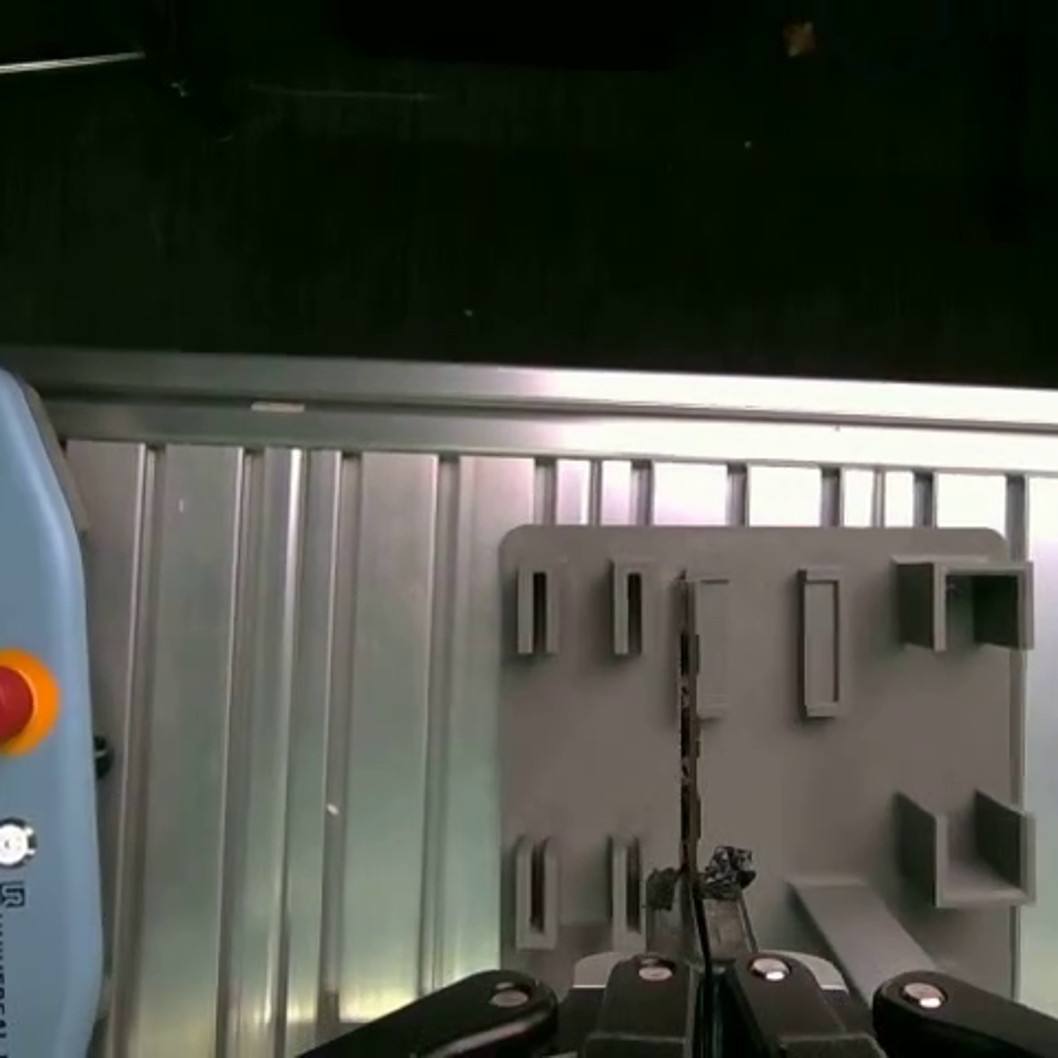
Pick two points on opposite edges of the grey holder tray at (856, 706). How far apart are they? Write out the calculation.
True span ~ 20.8 cm
Edge pixels: (503, 760), (1015, 760)
Apparent span = 1015 - 503 = 512 px
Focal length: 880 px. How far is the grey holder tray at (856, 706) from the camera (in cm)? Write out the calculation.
Depth = focal length * true span / apparent span = 880 * 20.8 / 512 = 35.8 cm
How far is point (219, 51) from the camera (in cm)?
110.4
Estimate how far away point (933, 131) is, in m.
1.162
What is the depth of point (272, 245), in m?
1.100
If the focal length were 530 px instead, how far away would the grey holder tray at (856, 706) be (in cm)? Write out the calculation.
Depth = focal length * true span / apparent span = 530 * 20.8 / 512 = 21.5 cm
